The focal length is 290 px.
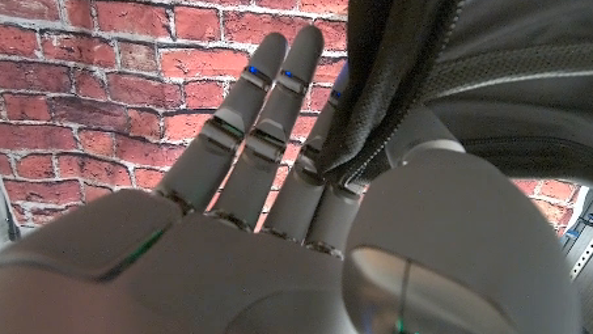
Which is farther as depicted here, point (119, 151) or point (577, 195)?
point (577, 195)

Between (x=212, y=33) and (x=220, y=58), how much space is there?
0.049 m

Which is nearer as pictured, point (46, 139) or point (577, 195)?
point (46, 139)

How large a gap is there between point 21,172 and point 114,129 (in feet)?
0.902

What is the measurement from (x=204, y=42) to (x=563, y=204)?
1.114 m

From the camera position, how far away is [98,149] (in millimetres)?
763

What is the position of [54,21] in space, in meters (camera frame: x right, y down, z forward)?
(-0.526, -0.294, 0.667)

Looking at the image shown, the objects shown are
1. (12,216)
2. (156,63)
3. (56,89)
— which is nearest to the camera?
(156,63)

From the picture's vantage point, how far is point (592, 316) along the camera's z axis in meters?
1.631

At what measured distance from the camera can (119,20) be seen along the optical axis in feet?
2.050

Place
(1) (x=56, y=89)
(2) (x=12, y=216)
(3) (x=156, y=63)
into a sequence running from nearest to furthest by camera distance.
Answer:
(3) (x=156, y=63), (1) (x=56, y=89), (2) (x=12, y=216)

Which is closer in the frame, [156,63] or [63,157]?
[156,63]

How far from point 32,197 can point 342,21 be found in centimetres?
89.3

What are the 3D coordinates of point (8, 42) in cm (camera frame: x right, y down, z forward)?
(-62.4, -25.1, 67.1)

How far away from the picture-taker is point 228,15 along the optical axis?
0.615 m

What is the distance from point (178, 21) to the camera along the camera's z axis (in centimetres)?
60.4

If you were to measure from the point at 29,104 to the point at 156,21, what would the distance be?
0.395m

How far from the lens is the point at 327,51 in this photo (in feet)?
2.213

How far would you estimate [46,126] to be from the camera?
747 mm

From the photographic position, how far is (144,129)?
713 mm

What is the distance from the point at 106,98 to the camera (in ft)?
2.316

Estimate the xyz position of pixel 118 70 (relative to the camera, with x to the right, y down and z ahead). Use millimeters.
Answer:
(-393, -200, 671)

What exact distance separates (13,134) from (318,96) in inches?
29.19
